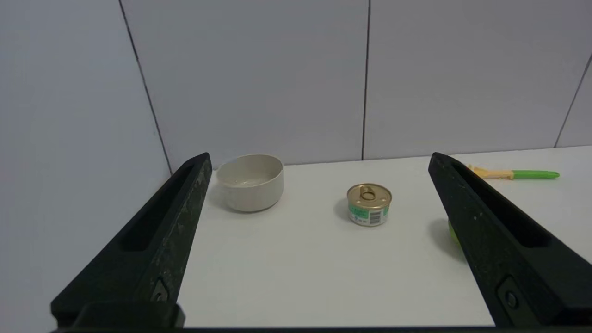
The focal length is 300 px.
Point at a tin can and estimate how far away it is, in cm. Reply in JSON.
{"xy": [369, 204], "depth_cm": 43.4}
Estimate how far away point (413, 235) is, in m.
0.419
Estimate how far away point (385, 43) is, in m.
0.513
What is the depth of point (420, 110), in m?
0.574
